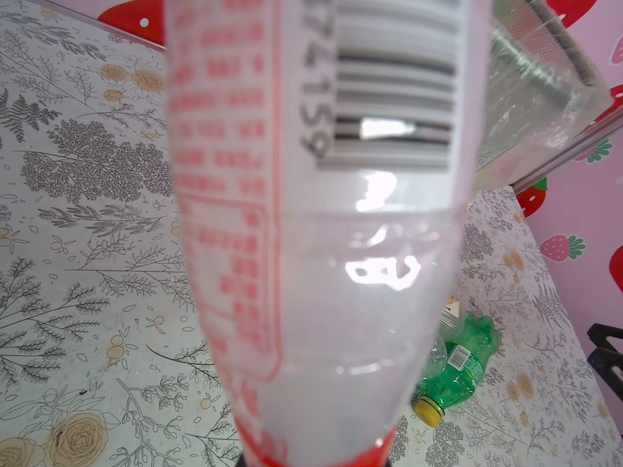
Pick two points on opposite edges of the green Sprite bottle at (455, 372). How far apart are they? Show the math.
Actual size: about 16.3 cm
Edges: (425, 422), (490, 317)
Size in the image = sqrt((490 - 425)^2 + (422 - 317)^2) = 123 px
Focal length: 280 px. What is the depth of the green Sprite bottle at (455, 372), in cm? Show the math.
Depth = focal length * actual size / size in the image = 280 * 16.3 / 123 = 37.1 cm
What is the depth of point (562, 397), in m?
0.509
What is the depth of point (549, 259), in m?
0.734
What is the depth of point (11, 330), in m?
0.234
